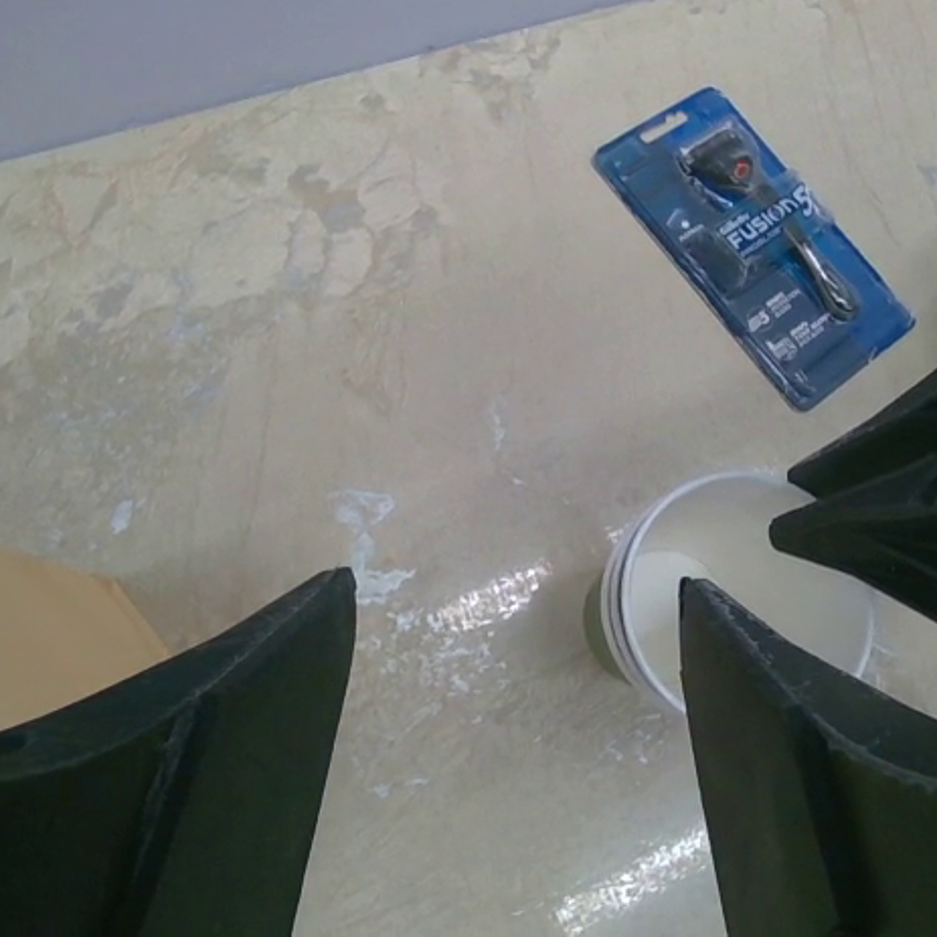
gap between jaw tips and the blue razor pack near <739, 223>?
352 mm.

